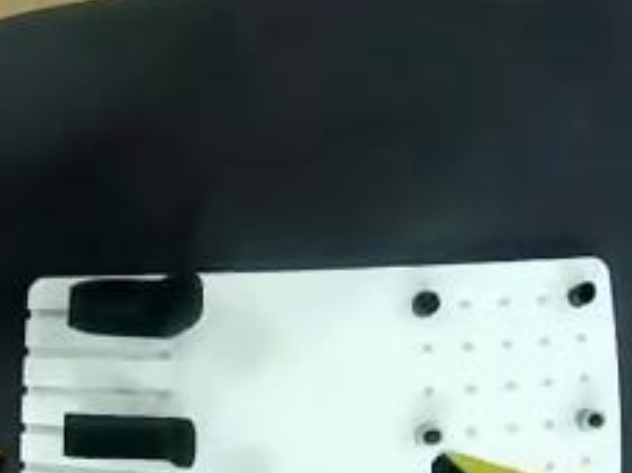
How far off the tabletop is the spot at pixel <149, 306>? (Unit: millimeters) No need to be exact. 33 mm.
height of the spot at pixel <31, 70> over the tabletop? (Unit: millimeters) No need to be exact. 0 mm.
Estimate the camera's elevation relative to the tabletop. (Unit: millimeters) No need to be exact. 275 mm.
